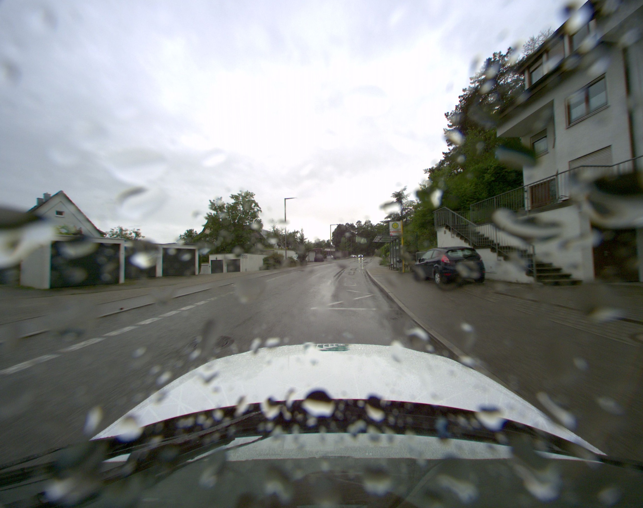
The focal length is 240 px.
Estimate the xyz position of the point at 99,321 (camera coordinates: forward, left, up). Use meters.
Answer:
(5.46, 5.14, -1.54)

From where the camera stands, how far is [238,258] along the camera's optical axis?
30342mm

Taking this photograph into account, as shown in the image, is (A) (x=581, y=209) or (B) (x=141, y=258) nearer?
(A) (x=581, y=209)

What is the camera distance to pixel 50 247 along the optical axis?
450 inches

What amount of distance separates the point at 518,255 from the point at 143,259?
2164 centimetres

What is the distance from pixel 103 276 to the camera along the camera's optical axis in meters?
13.1

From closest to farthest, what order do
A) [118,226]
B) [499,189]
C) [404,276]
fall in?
[404,276] → [499,189] → [118,226]

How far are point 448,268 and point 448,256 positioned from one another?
1.48 feet

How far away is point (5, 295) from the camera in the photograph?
960 centimetres

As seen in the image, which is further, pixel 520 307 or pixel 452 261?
pixel 452 261

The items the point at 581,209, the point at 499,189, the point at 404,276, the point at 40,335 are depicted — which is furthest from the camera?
the point at 499,189

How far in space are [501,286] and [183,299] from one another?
421 inches

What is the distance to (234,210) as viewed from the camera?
3995cm

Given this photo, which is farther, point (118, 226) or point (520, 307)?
point (118, 226)

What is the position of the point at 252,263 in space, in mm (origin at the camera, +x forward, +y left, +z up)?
(31704, 9656, -1405)

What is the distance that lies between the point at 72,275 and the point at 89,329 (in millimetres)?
10785

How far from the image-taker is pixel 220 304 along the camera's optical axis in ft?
24.3

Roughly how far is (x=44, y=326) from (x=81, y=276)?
10.2m

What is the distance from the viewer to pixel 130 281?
1445cm

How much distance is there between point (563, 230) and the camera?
7877mm

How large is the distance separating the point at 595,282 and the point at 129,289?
712 inches

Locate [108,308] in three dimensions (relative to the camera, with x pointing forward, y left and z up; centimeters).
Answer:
(649, 587, -150)

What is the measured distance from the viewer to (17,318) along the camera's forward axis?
5.48 m
